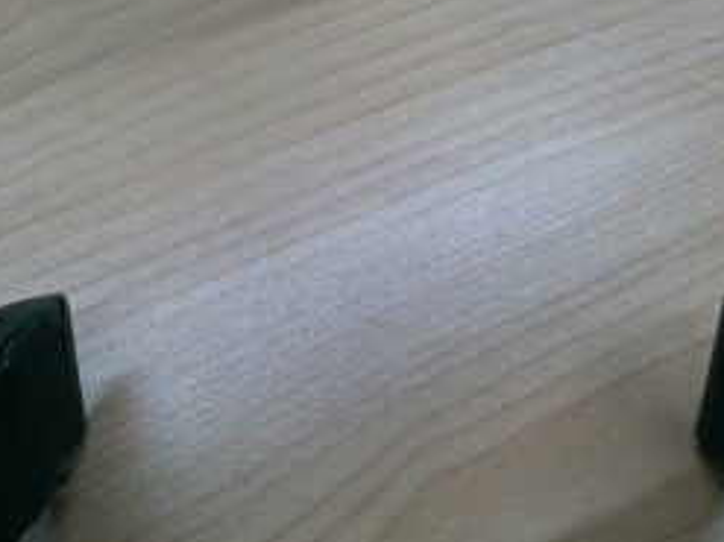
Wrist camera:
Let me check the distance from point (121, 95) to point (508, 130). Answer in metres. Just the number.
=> 0.076
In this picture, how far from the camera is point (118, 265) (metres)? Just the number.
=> 0.107
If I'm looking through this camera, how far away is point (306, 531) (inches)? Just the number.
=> 3.5
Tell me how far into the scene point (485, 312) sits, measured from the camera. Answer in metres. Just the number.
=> 0.107
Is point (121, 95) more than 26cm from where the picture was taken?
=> no
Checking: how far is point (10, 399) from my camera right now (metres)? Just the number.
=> 0.067
